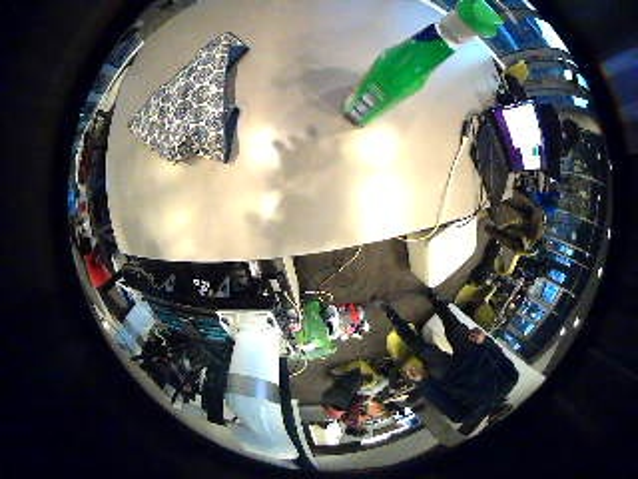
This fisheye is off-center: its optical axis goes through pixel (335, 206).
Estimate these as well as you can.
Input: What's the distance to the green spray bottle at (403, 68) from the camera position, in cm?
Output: Around 11.4 cm.
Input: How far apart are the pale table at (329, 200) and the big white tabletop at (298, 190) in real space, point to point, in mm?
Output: Straight line: 63 mm.
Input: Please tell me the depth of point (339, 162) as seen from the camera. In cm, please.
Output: I'd estimate 28.0 cm.
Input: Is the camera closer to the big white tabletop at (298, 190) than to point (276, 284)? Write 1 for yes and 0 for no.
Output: 1
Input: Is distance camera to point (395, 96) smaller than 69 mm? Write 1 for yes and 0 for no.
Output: 0
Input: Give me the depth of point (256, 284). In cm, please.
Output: Maybe 59.5 cm.
